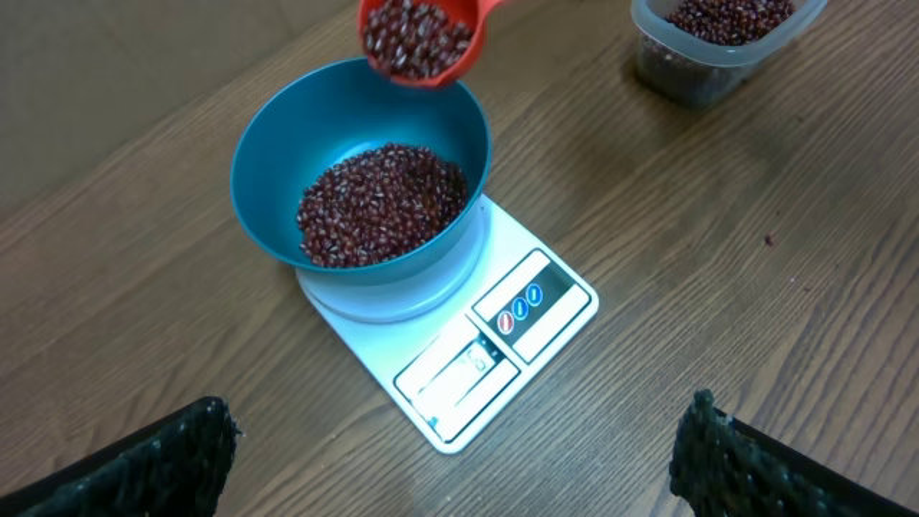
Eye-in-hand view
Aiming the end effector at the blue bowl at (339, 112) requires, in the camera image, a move up.
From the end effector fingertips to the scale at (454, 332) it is 22.6 centimetres.
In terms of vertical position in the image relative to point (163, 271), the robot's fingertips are further down.
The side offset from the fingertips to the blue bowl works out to 9.3 centimetres to the left.
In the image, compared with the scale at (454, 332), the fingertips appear lower.
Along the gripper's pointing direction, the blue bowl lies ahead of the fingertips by 29.6 centimetres.
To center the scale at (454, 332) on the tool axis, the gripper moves 0.4 centimetres to the left and 11.4 centimetres down.
